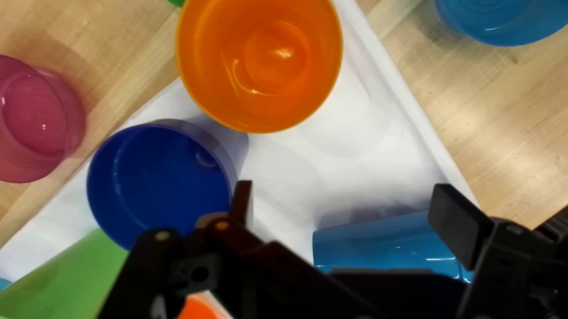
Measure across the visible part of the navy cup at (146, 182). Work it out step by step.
Actual span ≈ 9.0 cm
Opposite edges: (88, 200), (230, 158)
Apparent span = √((230 − 88)² + (200 − 158)²) = 148 px
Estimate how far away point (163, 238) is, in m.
0.103
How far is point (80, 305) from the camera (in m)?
0.283
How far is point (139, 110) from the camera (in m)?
0.335
